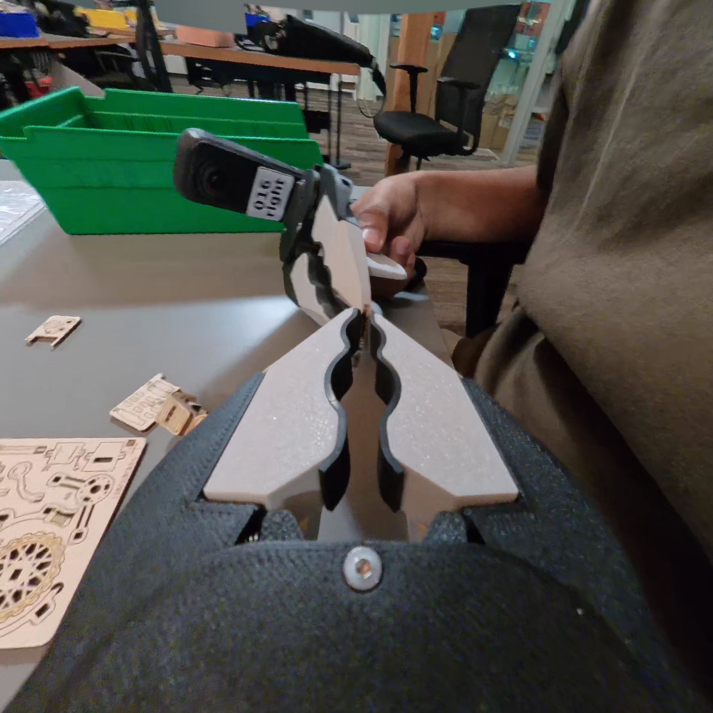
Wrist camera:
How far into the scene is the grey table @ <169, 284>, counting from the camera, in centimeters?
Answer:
About 30.9 centimeters
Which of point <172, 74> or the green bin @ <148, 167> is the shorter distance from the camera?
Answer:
The green bin @ <148, 167>
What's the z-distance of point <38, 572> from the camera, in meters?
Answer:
About 0.153 meters
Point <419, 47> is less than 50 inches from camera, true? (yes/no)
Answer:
No
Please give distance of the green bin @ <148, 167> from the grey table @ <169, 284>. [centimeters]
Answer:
About 12.0 centimeters
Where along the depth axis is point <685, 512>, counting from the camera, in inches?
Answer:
About 3.7 inches
